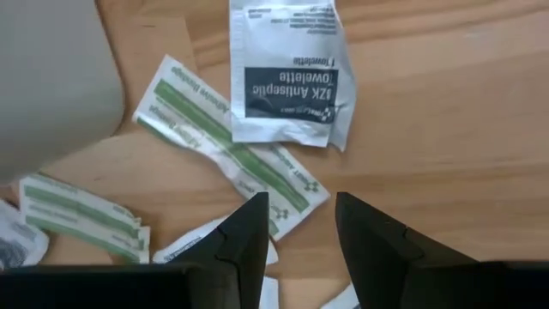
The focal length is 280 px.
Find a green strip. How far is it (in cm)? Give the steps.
Pixel: (246, 158)
Opposite edges: (157, 83), (306, 207)
Size in pixels = sqrt((306 - 157)^2 + (207 - 83)^2) = 194 px
Physical size ≈ 8.5 cm
Distance = focal length * physical size / size in pixels = 280 * 8.5 / 194 = 12.3 cm
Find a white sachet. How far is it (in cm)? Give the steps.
Pixel: (292, 77)
Opposite edges: (231, 75), (352, 75)
Size in pixels = 352 - 231 = 121 px
Physical size ≈ 4.7 cm
Distance = focal length * physical size / size in pixels = 280 * 4.7 / 121 = 10.9 cm
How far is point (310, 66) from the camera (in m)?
0.103
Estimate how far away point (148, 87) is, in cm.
12.1
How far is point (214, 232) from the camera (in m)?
0.072
